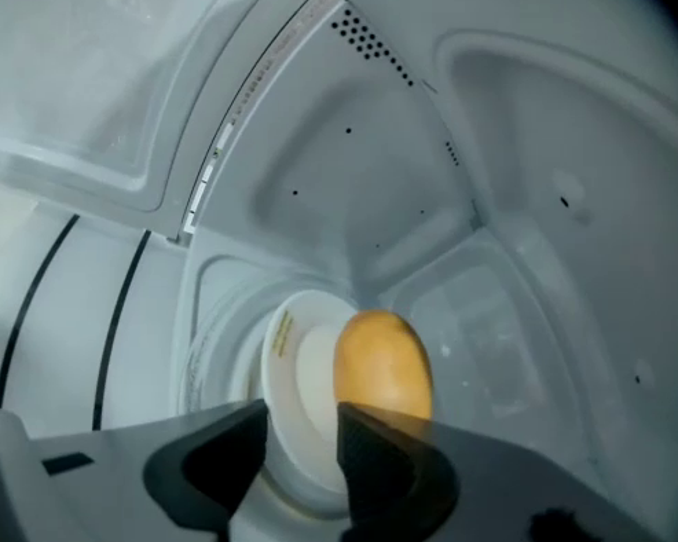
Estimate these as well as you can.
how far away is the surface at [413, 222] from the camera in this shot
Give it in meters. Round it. about 0.24 m
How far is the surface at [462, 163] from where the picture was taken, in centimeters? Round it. about 16 cm
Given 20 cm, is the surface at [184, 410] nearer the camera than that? yes
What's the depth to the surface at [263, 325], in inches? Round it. about 6 in
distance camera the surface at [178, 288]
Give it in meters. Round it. about 0.14 m
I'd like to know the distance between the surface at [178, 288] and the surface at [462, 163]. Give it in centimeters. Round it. about 26 cm
